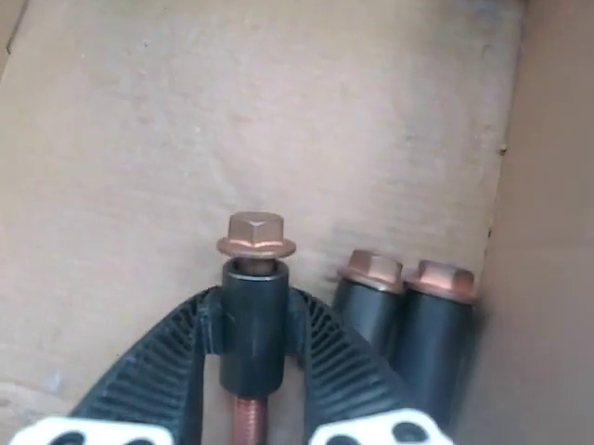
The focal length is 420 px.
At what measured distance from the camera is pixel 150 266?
0.145m

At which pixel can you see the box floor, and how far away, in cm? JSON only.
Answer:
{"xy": [278, 111], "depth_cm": 14.9}

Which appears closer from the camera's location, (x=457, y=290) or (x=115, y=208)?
(x=457, y=290)

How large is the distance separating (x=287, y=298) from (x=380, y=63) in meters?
0.091

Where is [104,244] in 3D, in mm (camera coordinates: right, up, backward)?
(-71, -8, -148)

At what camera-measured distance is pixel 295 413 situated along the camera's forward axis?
0.136 m

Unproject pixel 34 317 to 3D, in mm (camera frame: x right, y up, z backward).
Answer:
(-96, -34, -150)

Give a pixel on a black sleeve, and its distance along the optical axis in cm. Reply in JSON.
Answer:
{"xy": [253, 337], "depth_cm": 11.3}

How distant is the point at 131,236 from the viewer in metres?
0.147

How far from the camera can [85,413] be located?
0.260 feet

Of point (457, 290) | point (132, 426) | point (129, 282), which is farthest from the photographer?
point (129, 282)

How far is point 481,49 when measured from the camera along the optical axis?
147mm

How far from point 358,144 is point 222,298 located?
0.230 ft

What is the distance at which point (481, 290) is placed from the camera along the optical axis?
0.142m

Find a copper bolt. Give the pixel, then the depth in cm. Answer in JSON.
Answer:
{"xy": [257, 235], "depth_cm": 11.0}

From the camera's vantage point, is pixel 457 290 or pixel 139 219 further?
pixel 139 219

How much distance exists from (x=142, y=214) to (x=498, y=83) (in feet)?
0.434

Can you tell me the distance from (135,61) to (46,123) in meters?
0.040

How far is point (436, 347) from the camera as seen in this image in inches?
4.83

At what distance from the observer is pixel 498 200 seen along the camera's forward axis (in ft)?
0.466
